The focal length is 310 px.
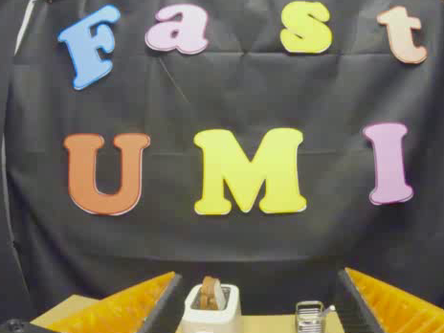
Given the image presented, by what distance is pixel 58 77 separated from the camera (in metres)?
1.04

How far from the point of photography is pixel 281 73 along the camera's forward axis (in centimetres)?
97.9

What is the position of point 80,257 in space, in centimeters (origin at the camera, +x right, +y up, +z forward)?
(-50.2, -36.1, 97.7)

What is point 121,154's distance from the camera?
999 mm

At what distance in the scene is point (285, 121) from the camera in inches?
38.26

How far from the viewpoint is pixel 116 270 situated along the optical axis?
3.166ft

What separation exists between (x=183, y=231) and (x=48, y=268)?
0.58 metres

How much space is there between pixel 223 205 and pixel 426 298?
856mm

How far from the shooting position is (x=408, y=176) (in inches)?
36.04

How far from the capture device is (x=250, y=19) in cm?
99.6

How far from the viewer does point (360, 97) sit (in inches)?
37.17

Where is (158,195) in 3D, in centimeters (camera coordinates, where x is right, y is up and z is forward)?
(-20.2, -10.6, 97.7)

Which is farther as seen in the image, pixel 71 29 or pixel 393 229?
pixel 71 29

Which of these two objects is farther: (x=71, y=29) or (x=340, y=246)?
(x=71, y=29)

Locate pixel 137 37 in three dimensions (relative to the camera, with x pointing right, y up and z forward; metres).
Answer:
(-0.324, 0.536, 1.033)

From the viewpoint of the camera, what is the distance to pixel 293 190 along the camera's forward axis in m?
0.94

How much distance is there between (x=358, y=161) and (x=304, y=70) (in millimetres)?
389

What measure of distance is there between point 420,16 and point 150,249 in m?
1.44

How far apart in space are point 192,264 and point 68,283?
0.51m

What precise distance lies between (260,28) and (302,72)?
24.2cm
